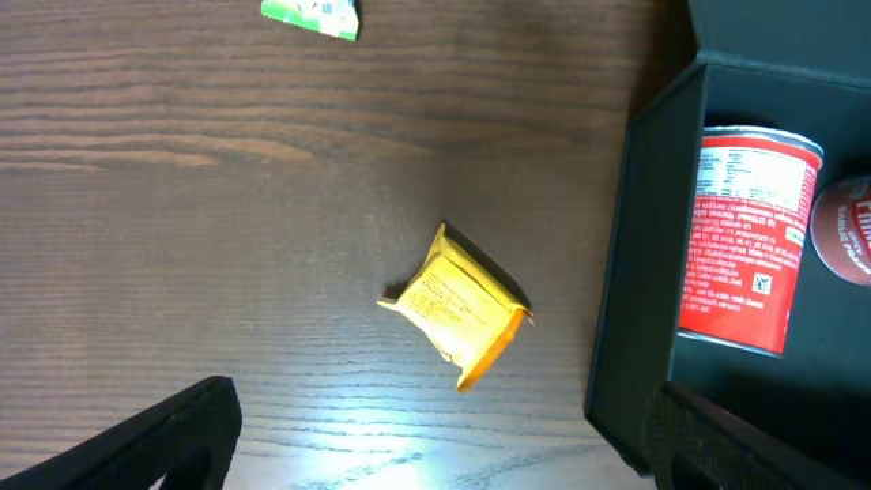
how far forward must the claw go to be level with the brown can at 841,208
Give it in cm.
15.5

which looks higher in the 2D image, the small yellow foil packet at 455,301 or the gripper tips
The small yellow foil packet at 455,301

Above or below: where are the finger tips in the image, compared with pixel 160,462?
Above

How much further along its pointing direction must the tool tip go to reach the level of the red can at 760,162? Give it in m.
0.127

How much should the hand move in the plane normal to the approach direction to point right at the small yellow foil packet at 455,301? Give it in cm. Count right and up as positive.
(0.9, -6.1)

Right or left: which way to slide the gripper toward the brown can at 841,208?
right

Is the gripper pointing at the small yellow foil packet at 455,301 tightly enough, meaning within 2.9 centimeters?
No

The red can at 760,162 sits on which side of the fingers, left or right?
right

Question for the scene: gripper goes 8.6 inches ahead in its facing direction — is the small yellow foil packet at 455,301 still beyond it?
No

